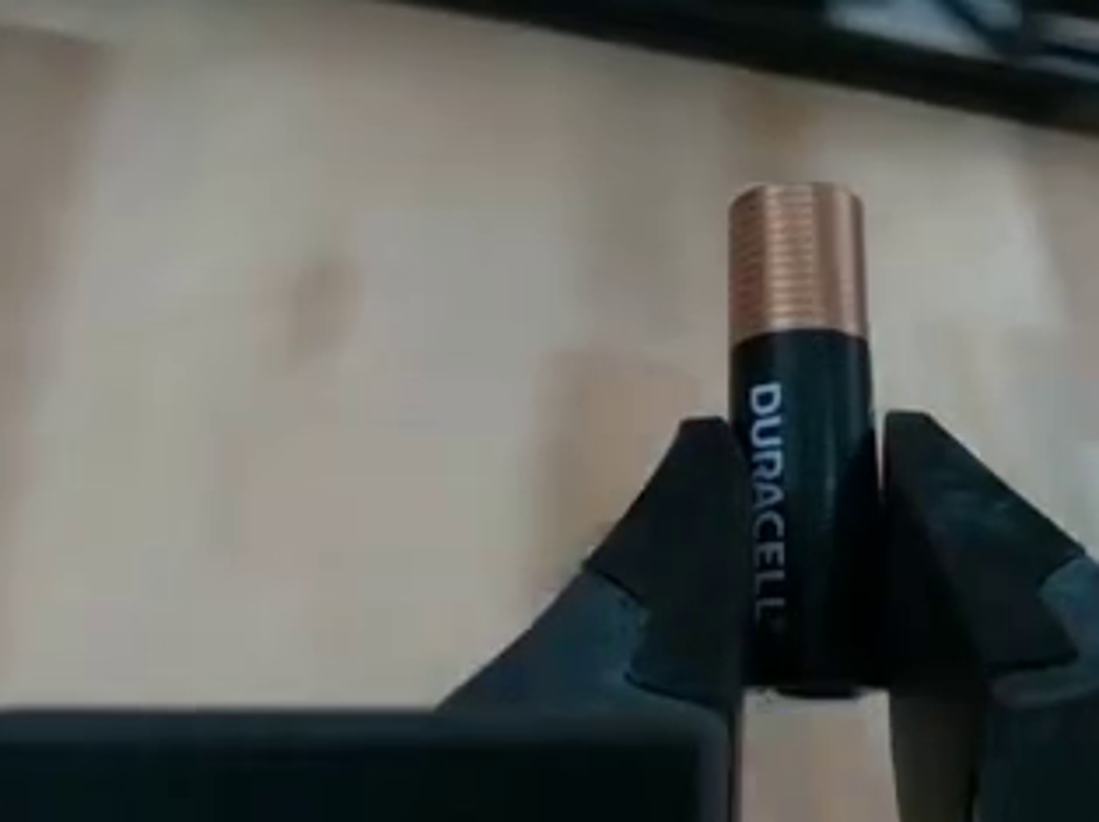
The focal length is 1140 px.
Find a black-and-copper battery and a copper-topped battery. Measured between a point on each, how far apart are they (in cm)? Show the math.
Black-and-copper battery: at (803, 417), depth ≈ 9.9 cm
Copper-topped battery: at (796, 222), depth ≈ 11.2 cm
Gap across the image ≈ 1.8 cm
Depth gap = 11.2 − 9.9 = 1.3 cm
Straight-line distance = √(gap across the image² + depth gap²) = √(1.8² + 1.3²) = 2.2 cm
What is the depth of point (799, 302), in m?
0.106
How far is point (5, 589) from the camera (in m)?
0.188
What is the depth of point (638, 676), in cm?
6.2
